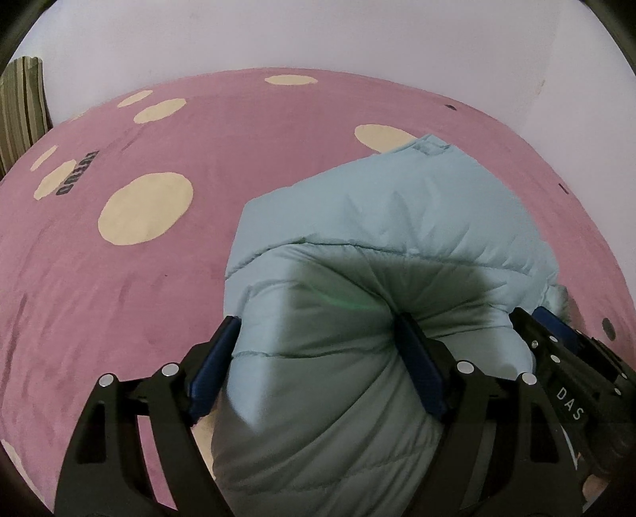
Query: What is the depth value of the surface at column 410, row 360 in centimeters? No need to be exact.
Result: Approximately 9 centimetres
Query: Which is further into the scene, the surface at column 311, row 112 or the surface at column 334, row 372?
Result: The surface at column 311, row 112
Query: What's the z-distance of the surface at column 147, row 156 from the camera in centimeters? No need to be exact.
Result: Approximately 21 centimetres
Query: Using depth, how far is the surface at column 334, row 372 from the surface at column 410, row 360 in centimeters? No need to be exact.
Result: Approximately 3 centimetres
